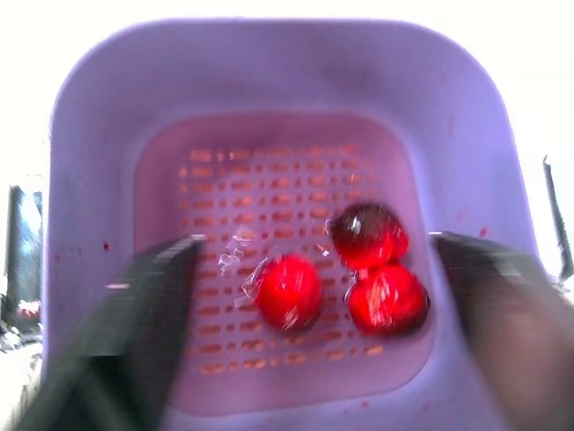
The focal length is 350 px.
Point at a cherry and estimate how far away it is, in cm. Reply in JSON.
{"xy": [288, 283], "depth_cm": 14.5}
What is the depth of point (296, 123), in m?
0.174
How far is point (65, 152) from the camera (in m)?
0.109
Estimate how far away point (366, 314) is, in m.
0.148
